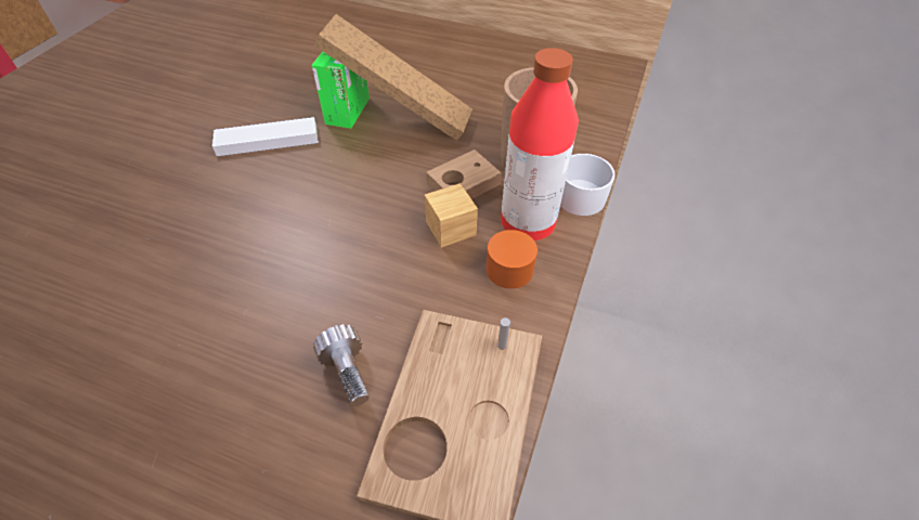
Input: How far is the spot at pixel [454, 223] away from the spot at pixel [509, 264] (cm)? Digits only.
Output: 7.5
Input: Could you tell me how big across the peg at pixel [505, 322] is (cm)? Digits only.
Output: 0.8
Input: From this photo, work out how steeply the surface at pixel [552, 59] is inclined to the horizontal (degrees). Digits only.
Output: 0
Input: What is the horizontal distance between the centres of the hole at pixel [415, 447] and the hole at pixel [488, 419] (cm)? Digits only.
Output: 6.1
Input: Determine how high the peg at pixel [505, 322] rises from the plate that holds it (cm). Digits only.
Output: 3.8
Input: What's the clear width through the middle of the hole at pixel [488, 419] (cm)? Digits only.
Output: 3.2
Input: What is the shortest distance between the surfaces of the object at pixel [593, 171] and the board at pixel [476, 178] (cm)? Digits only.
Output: 6.2
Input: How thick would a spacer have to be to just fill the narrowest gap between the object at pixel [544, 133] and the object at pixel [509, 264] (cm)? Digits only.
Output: 1.9
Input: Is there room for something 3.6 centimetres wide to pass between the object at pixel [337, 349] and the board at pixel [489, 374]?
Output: no
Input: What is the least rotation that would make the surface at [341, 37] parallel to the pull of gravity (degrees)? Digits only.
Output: 59
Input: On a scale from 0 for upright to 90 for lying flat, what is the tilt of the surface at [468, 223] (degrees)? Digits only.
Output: 0
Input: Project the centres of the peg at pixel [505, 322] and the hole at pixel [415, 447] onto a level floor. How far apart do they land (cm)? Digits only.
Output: 11.3
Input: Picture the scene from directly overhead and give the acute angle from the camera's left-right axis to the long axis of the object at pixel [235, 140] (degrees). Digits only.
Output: 13
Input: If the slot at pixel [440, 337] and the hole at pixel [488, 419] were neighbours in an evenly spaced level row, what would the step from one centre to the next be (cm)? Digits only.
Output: 8.4
